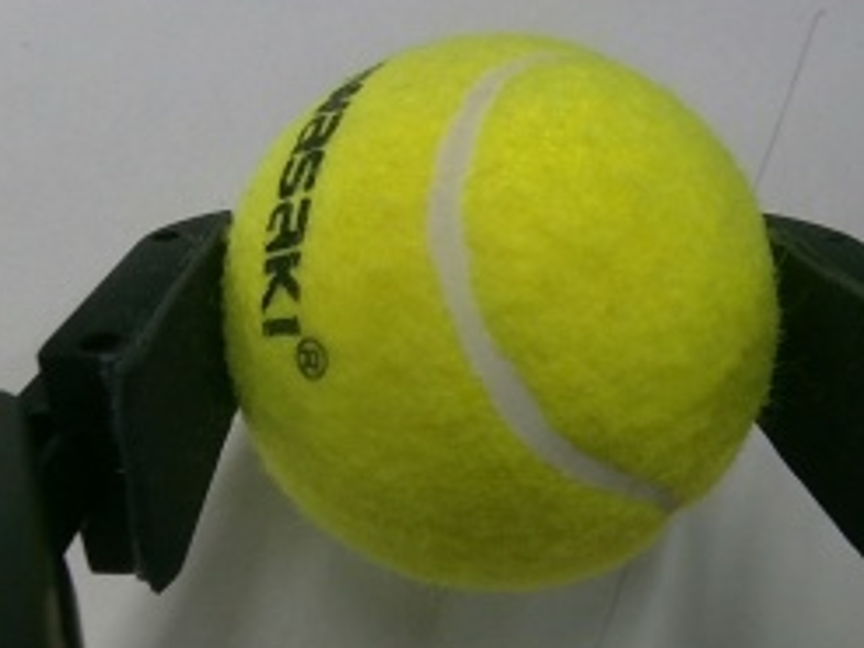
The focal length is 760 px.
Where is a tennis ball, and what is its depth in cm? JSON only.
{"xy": [498, 281], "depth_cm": 7.1}
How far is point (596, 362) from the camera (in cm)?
7.2
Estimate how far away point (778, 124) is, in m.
0.177
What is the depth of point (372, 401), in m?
0.075
